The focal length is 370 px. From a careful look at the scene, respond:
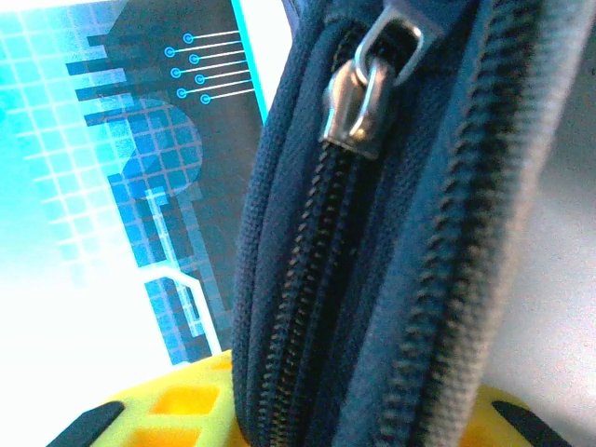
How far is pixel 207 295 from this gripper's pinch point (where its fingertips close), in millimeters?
659

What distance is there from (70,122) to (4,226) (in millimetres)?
202

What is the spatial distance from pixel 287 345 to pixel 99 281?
69.3cm

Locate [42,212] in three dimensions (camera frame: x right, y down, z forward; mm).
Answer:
(-434, -24, 609)

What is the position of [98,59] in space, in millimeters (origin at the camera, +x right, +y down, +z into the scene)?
(-345, -288, 619)

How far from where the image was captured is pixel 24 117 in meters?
0.59

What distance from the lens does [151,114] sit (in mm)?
655

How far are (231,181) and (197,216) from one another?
9.4 cm

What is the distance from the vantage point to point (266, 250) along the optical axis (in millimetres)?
61

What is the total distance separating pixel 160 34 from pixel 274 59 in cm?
25.3

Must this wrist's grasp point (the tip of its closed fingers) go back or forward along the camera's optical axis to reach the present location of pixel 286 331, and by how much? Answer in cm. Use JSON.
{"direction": "back", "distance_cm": 3.4}

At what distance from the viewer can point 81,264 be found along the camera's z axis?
63.6 cm

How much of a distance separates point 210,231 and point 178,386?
65.6cm

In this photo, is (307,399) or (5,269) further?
(5,269)

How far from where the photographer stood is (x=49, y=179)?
0.61 meters

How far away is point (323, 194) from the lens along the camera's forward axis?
0.189 ft

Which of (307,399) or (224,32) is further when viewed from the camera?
(224,32)

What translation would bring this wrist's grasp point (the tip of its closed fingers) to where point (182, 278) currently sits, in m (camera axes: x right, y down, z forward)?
(-0.225, 0.065, 0.606)

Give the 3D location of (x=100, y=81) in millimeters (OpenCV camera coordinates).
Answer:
(-344, -252, 623)

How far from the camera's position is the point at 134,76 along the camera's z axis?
2.102ft

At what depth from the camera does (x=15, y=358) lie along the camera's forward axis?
61.3cm

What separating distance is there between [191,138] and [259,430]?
2.231ft

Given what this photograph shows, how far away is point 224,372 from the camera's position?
7.4 cm

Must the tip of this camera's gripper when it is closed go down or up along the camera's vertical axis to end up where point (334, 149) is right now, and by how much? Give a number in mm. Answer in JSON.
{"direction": "up", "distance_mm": 47}

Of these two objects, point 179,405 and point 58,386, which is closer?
point 179,405
